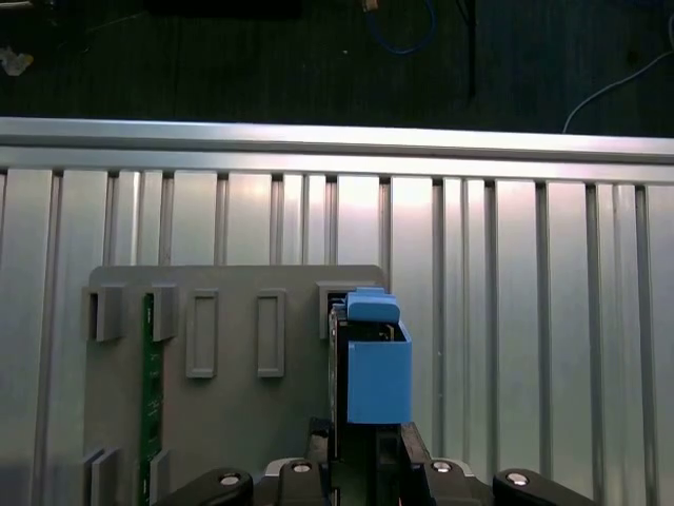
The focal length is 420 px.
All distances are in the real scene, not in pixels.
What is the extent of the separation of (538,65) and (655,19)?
39.5 centimetres

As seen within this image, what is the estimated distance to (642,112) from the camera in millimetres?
1200

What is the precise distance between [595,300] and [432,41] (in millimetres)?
1078

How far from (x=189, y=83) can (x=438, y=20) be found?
0.724 meters

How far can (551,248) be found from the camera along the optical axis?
0.314 metres

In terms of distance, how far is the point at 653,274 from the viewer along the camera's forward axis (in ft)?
1.037

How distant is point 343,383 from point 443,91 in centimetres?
119.2

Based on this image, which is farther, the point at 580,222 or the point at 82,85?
the point at 82,85

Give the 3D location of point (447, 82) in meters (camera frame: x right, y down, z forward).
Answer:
(0.309, -0.494, 1.168)

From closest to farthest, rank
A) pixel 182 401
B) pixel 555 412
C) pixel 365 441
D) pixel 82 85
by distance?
pixel 365 441 → pixel 182 401 → pixel 555 412 → pixel 82 85

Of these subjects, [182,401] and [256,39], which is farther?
[256,39]

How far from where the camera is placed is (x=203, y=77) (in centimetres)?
113.0

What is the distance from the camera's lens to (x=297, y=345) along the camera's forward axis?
11.35 inches

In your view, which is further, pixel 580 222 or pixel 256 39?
pixel 256 39

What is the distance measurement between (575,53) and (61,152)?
137.5 cm

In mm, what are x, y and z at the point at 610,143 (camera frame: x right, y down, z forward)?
(210, -88, 318)

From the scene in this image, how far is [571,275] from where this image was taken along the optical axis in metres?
0.314

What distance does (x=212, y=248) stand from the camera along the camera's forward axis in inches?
11.73

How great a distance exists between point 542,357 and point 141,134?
13.32 inches

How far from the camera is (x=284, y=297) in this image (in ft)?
0.947

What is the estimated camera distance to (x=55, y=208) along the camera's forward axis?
0.298 meters

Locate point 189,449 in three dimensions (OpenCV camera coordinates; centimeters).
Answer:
(-10.1, 13.0, 28.2)

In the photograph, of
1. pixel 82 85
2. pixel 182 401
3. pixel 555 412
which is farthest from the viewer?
pixel 82 85
